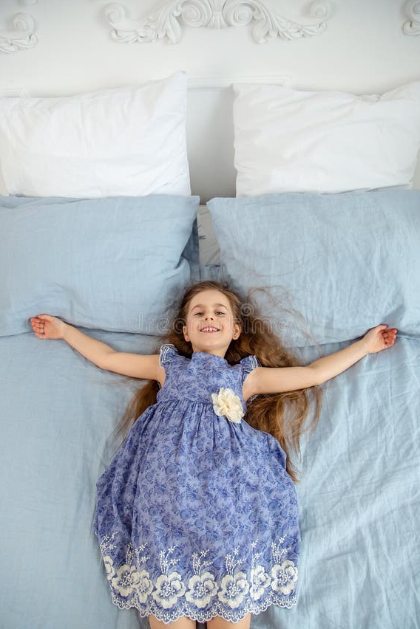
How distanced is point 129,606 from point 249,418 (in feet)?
1.67

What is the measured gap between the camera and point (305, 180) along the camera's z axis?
135 cm

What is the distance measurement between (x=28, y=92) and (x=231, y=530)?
1478 millimetres

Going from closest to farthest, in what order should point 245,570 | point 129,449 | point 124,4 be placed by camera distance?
1. point 245,570
2. point 129,449
3. point 124,4

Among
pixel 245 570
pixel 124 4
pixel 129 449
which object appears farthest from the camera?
pixel 124 4

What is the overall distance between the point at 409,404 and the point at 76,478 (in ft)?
2.74

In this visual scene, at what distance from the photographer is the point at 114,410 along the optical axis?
46.7 inches

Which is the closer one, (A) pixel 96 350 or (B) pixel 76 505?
(B) pixel 76 505

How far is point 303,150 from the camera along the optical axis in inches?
52.9

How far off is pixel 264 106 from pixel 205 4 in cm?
32

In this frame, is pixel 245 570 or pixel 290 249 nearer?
pixel 245 570

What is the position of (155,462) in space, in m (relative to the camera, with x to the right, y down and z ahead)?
(-0.12, 0.34, 1.02)

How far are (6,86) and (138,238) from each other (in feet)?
2.44

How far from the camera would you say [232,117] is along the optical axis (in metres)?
1.53

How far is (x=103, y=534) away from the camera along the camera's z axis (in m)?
0.97

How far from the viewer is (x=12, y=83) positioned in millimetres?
1500

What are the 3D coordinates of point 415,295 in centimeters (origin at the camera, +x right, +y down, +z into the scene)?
(55, -5, 121)

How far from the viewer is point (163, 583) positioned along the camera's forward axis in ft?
2.91

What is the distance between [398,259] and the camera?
1201 mm

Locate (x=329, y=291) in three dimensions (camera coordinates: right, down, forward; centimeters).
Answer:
(32, -6, 122)

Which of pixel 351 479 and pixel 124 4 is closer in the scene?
pixel 351 479

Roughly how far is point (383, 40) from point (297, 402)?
1.13 meters

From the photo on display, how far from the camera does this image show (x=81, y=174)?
138 centimetres
